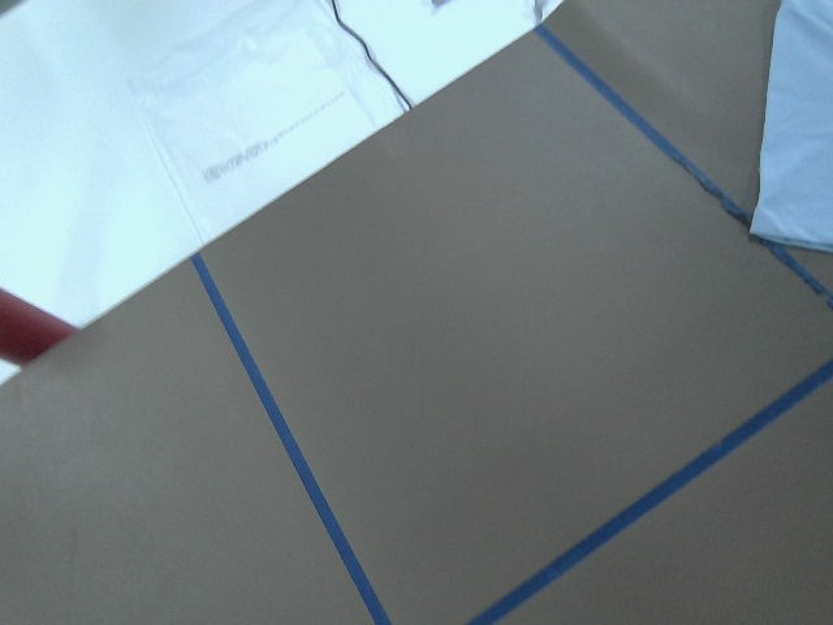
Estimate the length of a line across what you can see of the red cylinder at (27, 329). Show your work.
Physical size ≈ 5.7 cm
Edges: (11, 361), (38, 309)
Apparent size = √((38 - 11)² + (361 - 309)²) = 59 px
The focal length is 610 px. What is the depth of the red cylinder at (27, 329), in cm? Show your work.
Distance from the camera = focal length × physical size / apparent size = 610 × 5.7 / 59 = 58.9 cm
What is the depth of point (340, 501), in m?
0.465
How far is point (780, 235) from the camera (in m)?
0.473
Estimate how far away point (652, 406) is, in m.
0.446
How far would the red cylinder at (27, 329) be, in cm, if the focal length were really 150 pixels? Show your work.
Distance from the camera = focal length × physical size / apparent size = 150 × 5.7 / 59 = 14.5 cm
